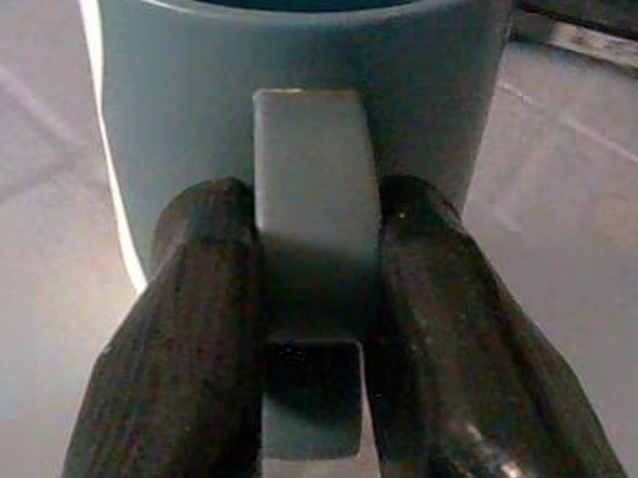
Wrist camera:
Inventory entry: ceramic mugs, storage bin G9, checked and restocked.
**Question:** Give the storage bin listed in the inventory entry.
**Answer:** Bin G9

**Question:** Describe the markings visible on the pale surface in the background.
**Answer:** Faint lighter lines

**Question:** How far does the camera sit from the blue mug at x=305, y=26?
**Answer:** 0.083 m

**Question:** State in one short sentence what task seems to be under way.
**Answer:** A gripper is grasping a mug by its handle.

**Question:** Please identify which of the spot at x=206, y=191 and the spot at x=2, y=180 is nearest the camera.
**Answer:** the spot at x=206, y=191

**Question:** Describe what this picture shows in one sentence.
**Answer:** Two dark gripper fingers are positioned on either side of the handle of a blue-grey mug, with a pale surface around it.

